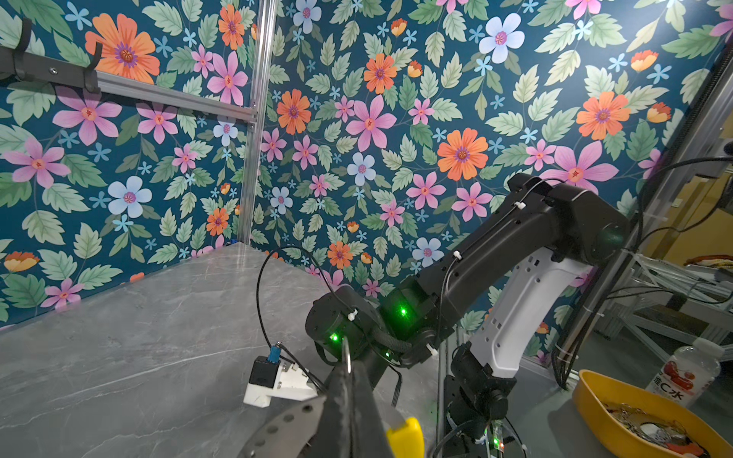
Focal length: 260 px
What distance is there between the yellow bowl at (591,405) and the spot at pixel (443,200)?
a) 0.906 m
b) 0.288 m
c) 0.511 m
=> c)
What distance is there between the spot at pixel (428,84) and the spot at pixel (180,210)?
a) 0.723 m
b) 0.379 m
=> a)
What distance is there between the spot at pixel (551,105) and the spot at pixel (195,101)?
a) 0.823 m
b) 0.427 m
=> a)
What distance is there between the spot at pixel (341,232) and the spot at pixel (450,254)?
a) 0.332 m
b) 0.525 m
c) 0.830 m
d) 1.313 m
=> b)
